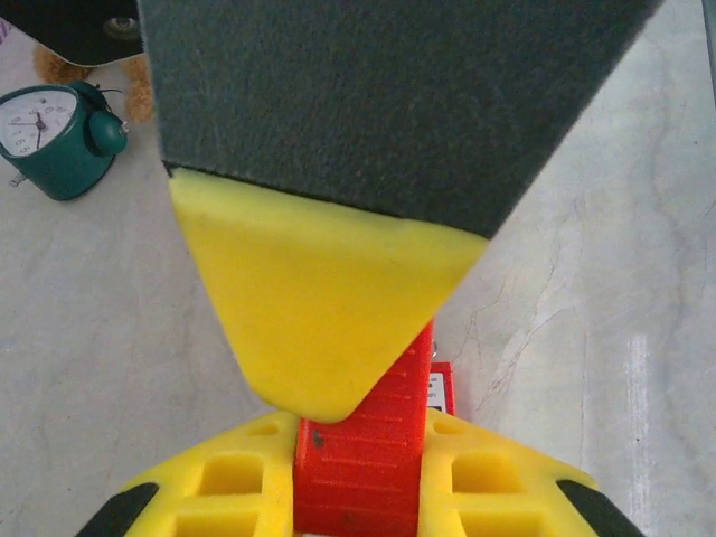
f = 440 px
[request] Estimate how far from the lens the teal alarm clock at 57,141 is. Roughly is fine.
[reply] Approximately 13 in.
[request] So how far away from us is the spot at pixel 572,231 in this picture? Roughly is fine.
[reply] Approximately 12 in.
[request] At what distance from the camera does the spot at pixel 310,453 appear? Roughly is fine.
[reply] Approximately 3 in.
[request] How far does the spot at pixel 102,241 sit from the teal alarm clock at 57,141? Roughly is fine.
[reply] Approximately 3 in.
